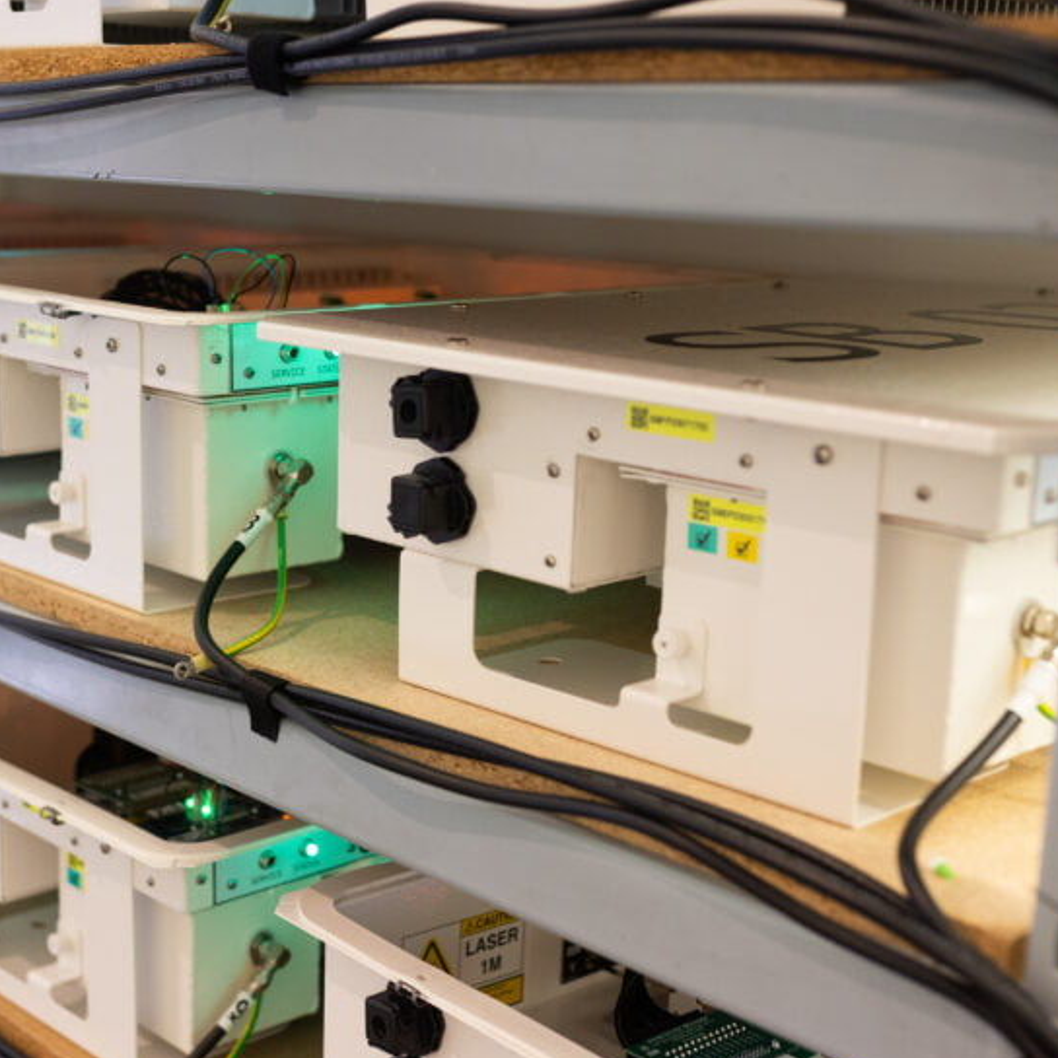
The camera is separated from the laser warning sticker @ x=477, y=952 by 149 centimetres.
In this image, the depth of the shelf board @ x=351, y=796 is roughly 134 centimetres.
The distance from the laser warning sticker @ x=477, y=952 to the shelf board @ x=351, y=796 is 19 centimetres.
